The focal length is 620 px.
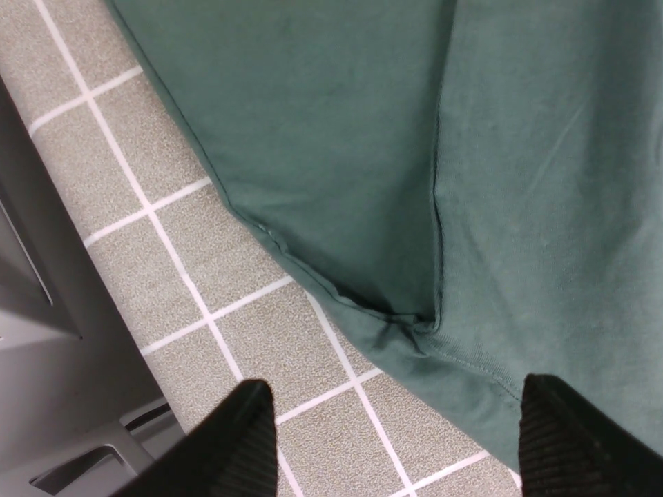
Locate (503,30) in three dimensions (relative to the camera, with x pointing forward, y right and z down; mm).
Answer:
(233, 64, -82)

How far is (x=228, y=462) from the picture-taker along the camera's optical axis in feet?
0.29

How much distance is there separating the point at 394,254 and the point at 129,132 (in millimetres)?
113

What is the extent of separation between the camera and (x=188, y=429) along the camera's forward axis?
0.26 m

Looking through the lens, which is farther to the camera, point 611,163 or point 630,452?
point 611,163

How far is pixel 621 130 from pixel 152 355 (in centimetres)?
19.9

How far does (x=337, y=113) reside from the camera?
0.791 feet

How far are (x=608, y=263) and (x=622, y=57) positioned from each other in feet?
0.25

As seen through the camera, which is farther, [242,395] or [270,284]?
[270,284]

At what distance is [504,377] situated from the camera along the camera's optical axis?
229 millimetres

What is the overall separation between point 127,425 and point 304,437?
0.30 meters

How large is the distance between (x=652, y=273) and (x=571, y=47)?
0.09 m

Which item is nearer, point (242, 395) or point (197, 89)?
point (242, 395)

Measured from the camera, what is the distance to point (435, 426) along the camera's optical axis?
0.809ft

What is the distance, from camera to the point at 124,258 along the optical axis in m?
0.26

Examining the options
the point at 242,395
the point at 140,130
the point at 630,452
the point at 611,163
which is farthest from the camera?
the point at 140,130

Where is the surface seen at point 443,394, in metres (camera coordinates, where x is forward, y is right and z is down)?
(0.233, 0.042, 0.055)

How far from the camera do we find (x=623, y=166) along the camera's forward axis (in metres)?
0.22

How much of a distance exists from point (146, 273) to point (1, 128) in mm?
323

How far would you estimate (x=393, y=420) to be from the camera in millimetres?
248

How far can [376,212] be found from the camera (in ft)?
0.79

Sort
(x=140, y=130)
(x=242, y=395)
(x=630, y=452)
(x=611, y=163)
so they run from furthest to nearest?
(x=140, y=130), (x=611, y=163), (x=242, y=395), (x=630, y=452)

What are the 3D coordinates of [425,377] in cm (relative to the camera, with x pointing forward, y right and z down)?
(23.3, 3.5, 4.9)
